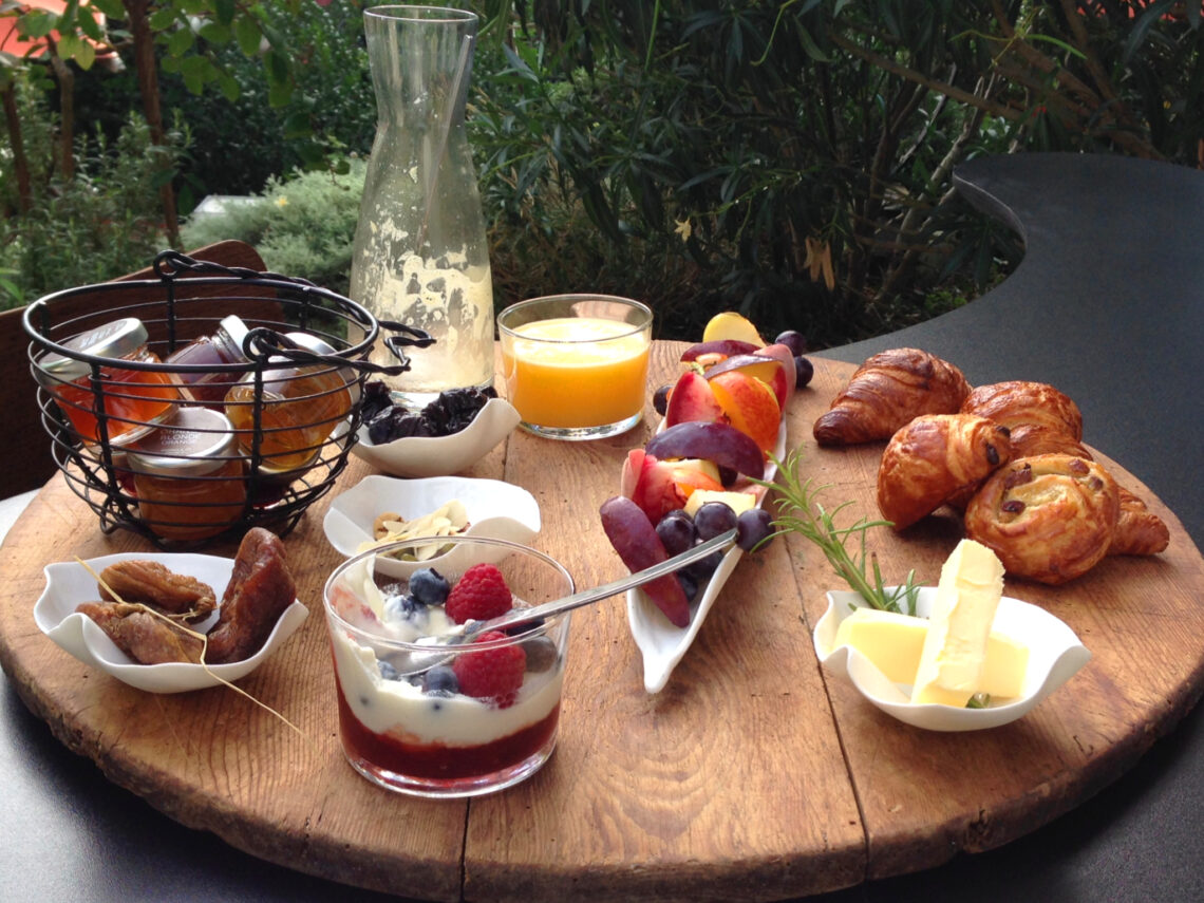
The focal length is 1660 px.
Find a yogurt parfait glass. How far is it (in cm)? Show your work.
Pixel: (446, 665)
Endpoints: (427, 539), (463, 796)
Apparent size = √((463 − 427)² + (796 − 539)²) = 260 px
Actual size ≈ 9.8 cm
Distance = focal length × actual size / apparent size = 1660 × 9.8 / 260 = 62.6 cm
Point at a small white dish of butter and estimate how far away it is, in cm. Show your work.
Pixel: (951, 652)
Endpoints: (815, 644), (1090, 656)
Apparent size = √((1090 − 815)² + (656 − 644)²) = 275 px
Actual size ≈ 10.9 cm
Distance = focal length × actual size / apparent size = 1660 × 10.9 / 275 = 65.8 cm
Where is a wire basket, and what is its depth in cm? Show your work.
Pixel: (215, 429)
Endpoints: (39, 403), (407, 368)
Apparent size = √((407 − 39)² + (403 − 368)²) = 370 px
Actual size ≈ 17.6 cm
Distance = focal length × actual size / apparent size = 1660 × 17.6 / 370 = 79.0 cm
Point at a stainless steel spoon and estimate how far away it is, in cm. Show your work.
Pixel: (602, 589)
Endpoints: (450, 642), (734, 541)
Apparent size = √((734 − 450)² + (642 − 541)²) = 301 px
Actual size ≈ 11.8 cm
Distance = focal length × actual size / apparent size = 1660 × 11.8 / 301 = 65.1 cm
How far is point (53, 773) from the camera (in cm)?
68.0
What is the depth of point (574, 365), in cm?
95.4
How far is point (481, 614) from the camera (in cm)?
64.2
